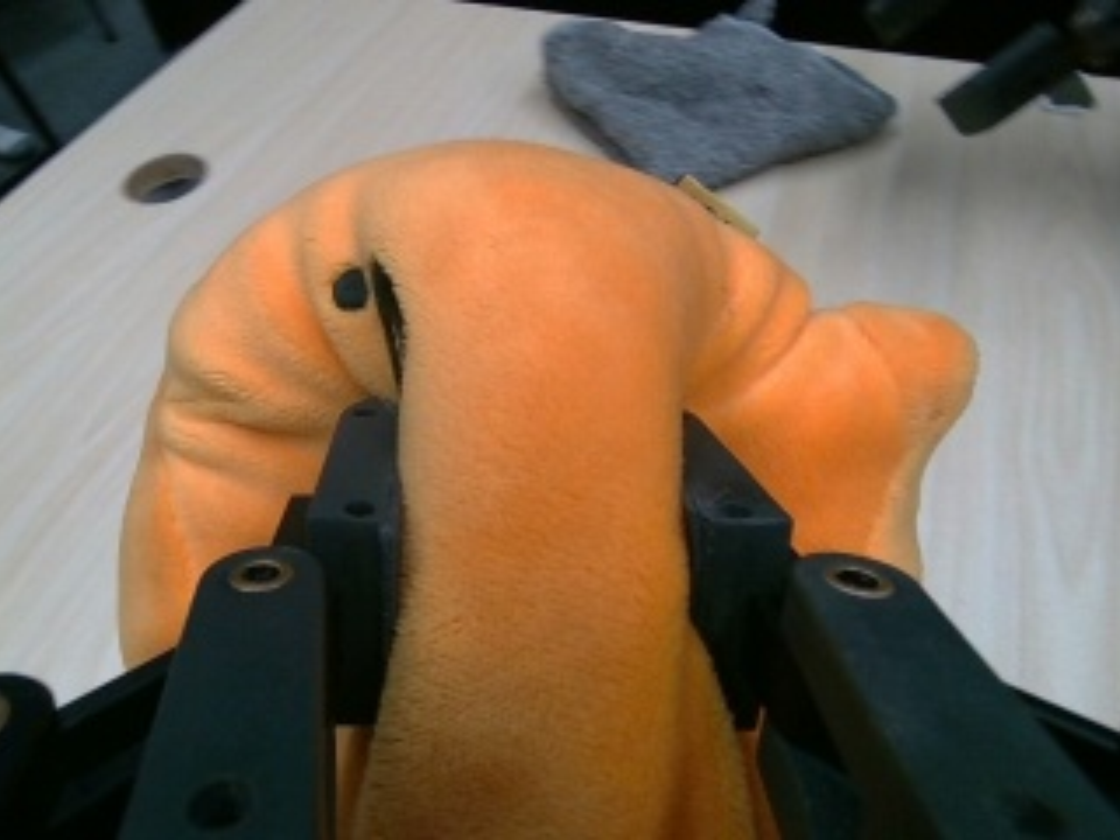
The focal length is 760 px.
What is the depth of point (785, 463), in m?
0.127
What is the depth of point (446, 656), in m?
0.079
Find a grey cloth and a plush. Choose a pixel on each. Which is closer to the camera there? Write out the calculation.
Grey cloth: pixel (712, 103), depth ≈ 41.0 cm
Plush: pixel (593, 313), depth ≈ 9.0 cm
Comparison: 9.0 < 41.0
Closer: plush
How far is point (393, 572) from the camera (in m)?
0.080
